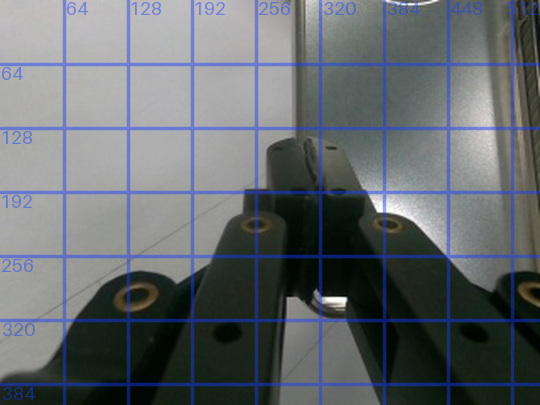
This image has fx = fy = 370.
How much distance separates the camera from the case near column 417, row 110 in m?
0.160
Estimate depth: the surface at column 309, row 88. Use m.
0.163
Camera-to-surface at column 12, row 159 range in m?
0.213
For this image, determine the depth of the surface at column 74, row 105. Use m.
0.247
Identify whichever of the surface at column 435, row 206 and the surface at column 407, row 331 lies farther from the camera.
surface at column 435, row 206
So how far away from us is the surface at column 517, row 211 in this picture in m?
0.144
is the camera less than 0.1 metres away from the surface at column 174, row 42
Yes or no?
No
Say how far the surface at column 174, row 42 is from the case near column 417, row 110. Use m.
0.231
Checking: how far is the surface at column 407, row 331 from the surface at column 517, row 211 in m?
0.116
